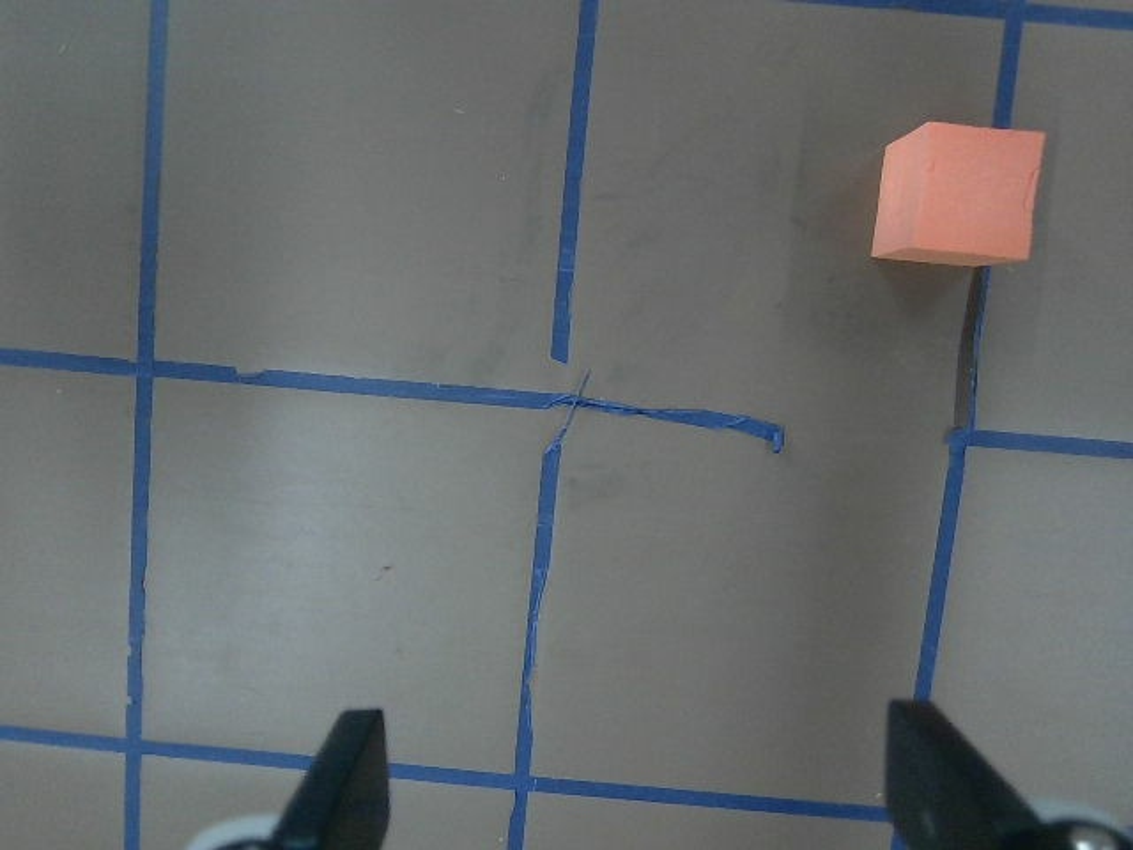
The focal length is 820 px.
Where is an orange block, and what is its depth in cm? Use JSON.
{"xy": [958, 185], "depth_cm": 40.8}
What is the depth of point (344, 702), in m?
0.51
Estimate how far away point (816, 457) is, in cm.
48.3
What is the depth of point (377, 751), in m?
0.14
